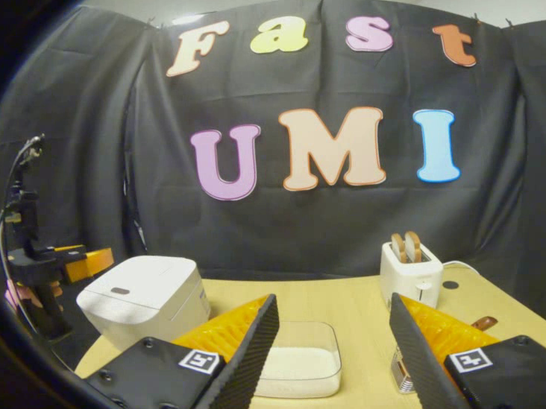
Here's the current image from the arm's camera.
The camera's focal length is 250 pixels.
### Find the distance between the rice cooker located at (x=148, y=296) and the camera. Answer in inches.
Roughly 15.2 inches

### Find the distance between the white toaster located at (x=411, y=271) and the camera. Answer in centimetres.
Roughly 44.1 centimetres

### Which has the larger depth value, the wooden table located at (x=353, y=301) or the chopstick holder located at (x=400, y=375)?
The wooden table

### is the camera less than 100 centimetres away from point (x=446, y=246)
Yes

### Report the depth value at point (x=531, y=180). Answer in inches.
Roughly 20.1 inches

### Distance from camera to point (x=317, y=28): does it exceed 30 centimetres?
Yes

